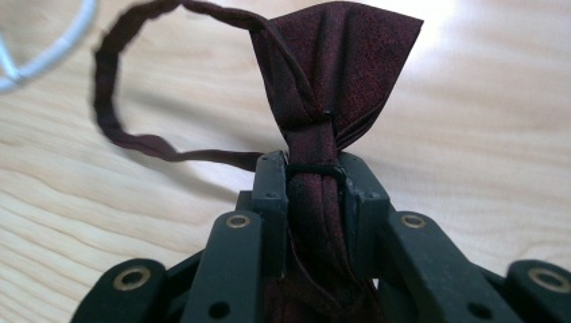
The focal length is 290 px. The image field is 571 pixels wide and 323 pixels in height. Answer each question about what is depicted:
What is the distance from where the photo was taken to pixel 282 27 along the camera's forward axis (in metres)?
0.10

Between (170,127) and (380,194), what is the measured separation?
140 mm

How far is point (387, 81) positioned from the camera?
3.66 inches

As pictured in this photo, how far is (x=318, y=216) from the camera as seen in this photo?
0.08m

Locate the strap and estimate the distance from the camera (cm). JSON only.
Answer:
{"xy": [115, 121], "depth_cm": 17.9}

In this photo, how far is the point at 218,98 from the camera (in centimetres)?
18.1

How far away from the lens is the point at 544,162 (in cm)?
15.4

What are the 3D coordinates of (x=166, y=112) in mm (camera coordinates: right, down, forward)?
(-73, -30, 180)

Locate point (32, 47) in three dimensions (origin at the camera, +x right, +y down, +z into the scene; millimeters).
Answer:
(-178, -80, 205)

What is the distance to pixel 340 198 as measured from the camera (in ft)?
0.29

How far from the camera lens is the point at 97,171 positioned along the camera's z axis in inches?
6.55

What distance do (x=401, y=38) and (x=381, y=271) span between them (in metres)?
0.07

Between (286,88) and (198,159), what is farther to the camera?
(198,159)

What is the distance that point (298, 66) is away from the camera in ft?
0.31

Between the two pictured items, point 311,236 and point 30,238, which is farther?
point 30,238

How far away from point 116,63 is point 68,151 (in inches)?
2.61

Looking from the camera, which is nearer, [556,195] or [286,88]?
[286,88]

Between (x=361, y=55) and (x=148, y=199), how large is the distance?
0.427 feet
